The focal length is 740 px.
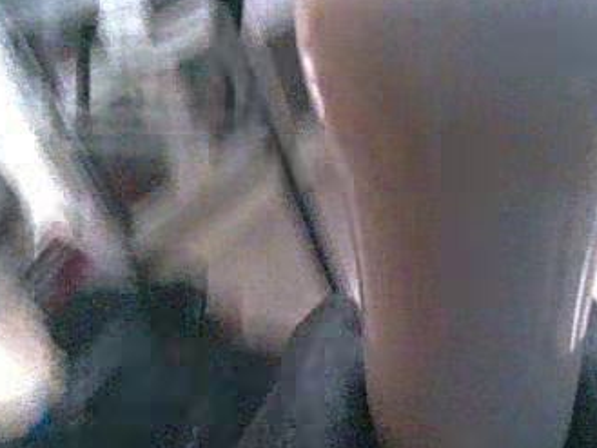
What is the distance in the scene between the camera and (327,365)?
70 millimetres

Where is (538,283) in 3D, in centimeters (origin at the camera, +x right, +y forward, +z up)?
(1.8, 5.5, -0.5)

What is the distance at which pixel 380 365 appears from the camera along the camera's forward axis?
64 mm

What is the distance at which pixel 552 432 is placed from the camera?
0.204 ft

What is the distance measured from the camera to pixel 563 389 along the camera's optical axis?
0.06m

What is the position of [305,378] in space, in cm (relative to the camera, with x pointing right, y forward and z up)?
(0.1, 6.9, -1.4)

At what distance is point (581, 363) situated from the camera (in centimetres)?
6.9

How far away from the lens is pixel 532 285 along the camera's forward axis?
55mm

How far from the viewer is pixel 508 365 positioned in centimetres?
5.8

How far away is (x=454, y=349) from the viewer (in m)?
0.06
